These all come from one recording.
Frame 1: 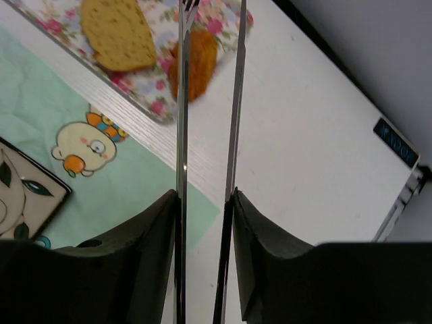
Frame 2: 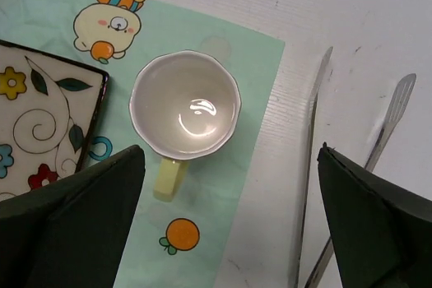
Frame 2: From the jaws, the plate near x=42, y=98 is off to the left as seen in the photo.
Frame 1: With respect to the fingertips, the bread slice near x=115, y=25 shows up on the left side of the frame.
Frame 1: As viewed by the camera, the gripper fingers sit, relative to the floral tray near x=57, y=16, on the right.
